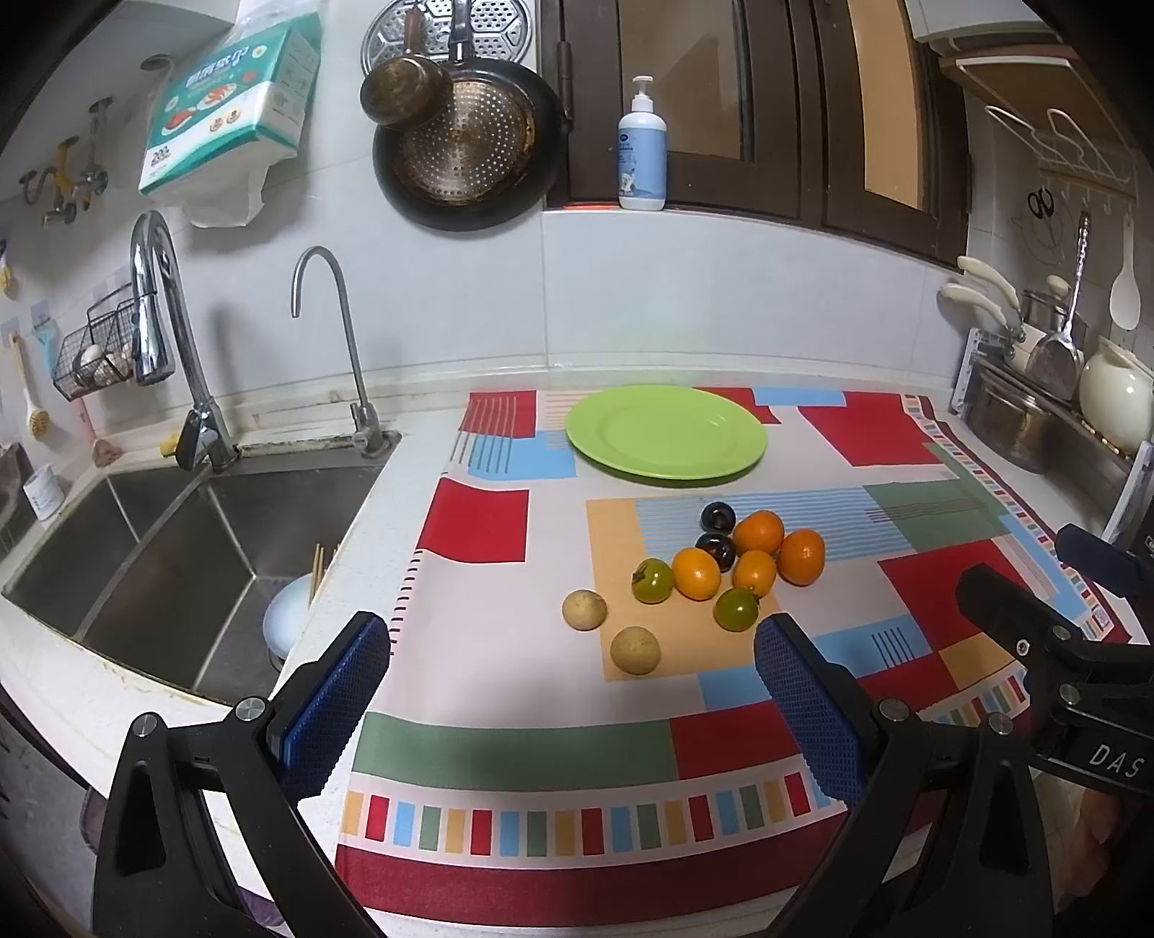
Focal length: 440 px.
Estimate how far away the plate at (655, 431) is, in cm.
47.3
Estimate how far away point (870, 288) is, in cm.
48.6
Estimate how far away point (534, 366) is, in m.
0.555
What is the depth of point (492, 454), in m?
0.453
